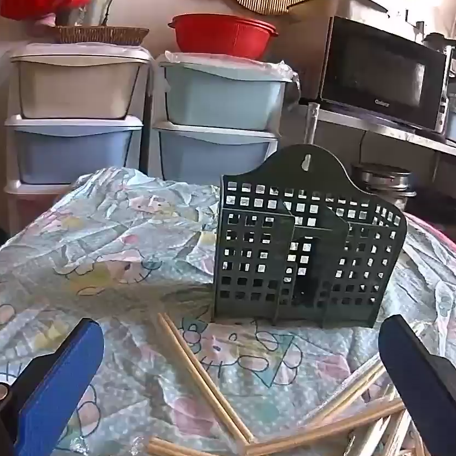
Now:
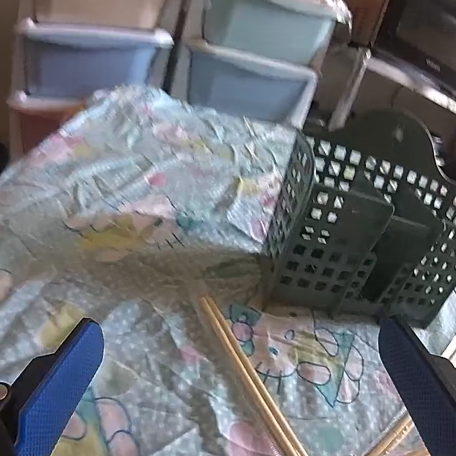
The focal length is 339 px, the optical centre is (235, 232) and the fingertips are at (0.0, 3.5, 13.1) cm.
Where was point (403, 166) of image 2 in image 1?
[320, 191]
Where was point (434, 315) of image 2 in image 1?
[376, 313]
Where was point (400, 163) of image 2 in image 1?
[317, 188]
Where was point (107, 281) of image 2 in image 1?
[87, 307]
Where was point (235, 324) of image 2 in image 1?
[186, 332]
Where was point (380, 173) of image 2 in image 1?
[300, 200]
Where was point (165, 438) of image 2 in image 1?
[121, 406]
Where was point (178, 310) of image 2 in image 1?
[140, 323]
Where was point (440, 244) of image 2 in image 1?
[354, 244]
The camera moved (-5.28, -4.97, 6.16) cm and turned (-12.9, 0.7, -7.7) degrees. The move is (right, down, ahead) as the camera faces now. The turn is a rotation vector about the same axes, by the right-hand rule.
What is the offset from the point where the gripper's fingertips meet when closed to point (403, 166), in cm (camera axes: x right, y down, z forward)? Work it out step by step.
Match in image 1: (320, 191)
Lens distortion: too large to triangulate
Estimated depth ≈ 26.3 cm
Right of the camera ≈ 14.5 cm
Down from the camera ≈ -5.7 cm
From the fingertips = (right, down, depth) - fingertips = (14.5, -5.7, 26.3) - (0.0, 3.5, 13.1) = (14.5, -9.2, 13.2) cm
Would the fingertips close on that exact spot? no
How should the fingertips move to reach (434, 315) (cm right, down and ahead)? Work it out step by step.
Match in image 1: (376, 313)
Lens distortion: too large to triangulate
Estimated depth ≈ 26.7 cm
Right of the camera ≈ 18.4 cm
Down from the camera ≈ 7.7 cm
From the fingertips = (right, down, depth) - fingertips = (18.4, 7.7, 26.7) - (0.0, 3.5, 13.1) = (18.4, 4.2, 13.6) cm
Would the fingertips close on that exact spot? no
